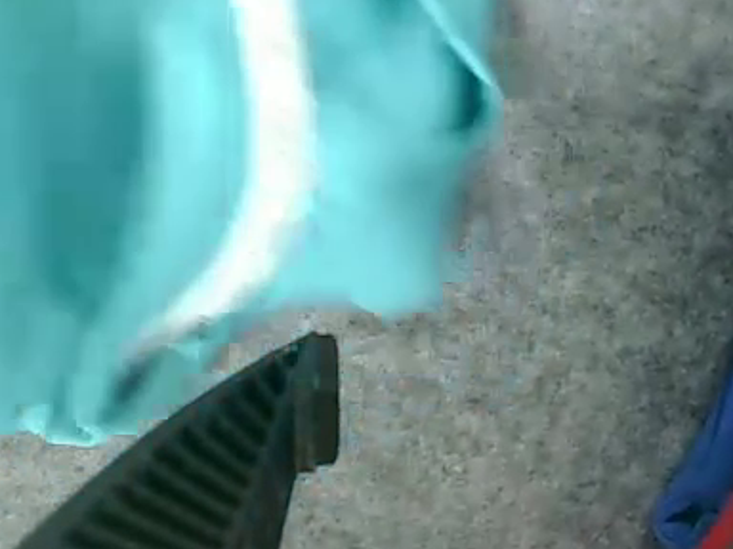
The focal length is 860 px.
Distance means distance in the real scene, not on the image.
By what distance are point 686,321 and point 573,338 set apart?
0.029 metres

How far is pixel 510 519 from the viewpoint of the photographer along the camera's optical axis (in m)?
0.228

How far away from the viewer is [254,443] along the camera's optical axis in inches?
4.27

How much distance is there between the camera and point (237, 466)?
0.104m

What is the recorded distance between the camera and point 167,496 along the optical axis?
0.097 meters

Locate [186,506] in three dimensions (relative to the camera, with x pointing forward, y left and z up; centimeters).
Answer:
(9.7, 2.0, -2.5)

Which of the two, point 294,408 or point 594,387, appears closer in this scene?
point 294,408

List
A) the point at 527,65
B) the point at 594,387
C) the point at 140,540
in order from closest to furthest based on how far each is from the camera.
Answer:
the point at 140,540 → the point at 527,65 → the point at 594,387

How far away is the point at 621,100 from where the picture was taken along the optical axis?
19.5 cm

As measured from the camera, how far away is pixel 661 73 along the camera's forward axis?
0.194m

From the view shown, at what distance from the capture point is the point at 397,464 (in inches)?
8.68

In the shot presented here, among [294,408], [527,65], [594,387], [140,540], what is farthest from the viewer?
[594,387]

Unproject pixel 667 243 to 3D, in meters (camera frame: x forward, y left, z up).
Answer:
(0.207, -0.073, 0.008)

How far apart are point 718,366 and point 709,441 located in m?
0.019

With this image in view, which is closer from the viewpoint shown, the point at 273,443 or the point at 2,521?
the point at 273,443

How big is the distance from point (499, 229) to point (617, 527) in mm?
89

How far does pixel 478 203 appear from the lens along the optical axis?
0.201 m

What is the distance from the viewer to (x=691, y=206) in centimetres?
20.4

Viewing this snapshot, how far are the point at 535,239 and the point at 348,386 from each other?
0.190 feet

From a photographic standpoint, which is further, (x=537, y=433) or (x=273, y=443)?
(x=537, y=433)

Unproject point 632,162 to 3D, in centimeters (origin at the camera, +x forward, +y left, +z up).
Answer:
(20.0, -6.3, 2.6)

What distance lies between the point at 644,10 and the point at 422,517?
136 millimetres

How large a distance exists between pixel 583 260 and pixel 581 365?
0.090ft
